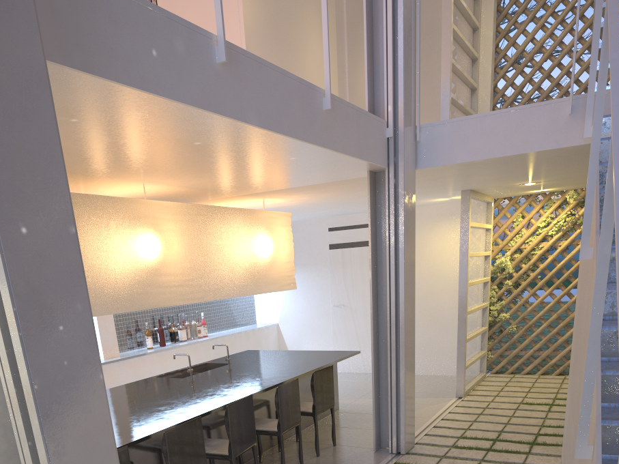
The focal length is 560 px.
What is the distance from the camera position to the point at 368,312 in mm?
4651

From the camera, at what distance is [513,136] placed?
252cm

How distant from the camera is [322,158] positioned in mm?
2258

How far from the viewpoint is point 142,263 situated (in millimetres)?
2370

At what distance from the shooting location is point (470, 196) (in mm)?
3642

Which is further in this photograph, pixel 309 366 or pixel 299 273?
pixel 299 273

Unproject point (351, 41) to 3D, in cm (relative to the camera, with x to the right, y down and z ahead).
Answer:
(24, -104, 409)

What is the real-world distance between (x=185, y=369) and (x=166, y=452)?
59.8 inches

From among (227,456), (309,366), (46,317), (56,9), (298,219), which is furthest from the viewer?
(298,219)

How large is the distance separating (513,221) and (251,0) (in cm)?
230

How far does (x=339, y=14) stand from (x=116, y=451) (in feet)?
11.2

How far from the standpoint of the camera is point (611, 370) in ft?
4.27

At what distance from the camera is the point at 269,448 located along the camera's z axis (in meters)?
2.69

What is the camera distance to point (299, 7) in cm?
354

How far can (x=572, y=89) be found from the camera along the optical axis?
2.42 metres

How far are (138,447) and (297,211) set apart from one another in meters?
2.44

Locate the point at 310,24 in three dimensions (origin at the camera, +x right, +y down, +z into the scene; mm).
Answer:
(1, -1010, 3648)

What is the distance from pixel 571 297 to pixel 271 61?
99.6 inches

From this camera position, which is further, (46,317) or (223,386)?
(223,386)

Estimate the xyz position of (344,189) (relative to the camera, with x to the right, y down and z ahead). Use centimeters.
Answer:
(17, -19, 317)

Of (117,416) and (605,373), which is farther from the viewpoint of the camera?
(117,416)

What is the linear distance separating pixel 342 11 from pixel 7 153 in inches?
131

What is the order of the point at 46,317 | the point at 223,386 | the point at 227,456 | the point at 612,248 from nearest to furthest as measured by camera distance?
the point at 46,317
the point at 612,248
the point at 227,456
the point at 223,386
